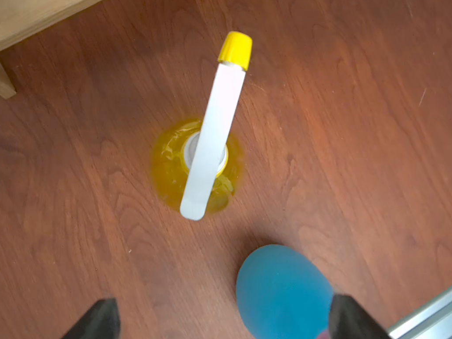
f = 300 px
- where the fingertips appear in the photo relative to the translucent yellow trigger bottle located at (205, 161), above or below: below
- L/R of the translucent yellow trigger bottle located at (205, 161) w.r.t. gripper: left
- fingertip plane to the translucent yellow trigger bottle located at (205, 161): 67 millimeters
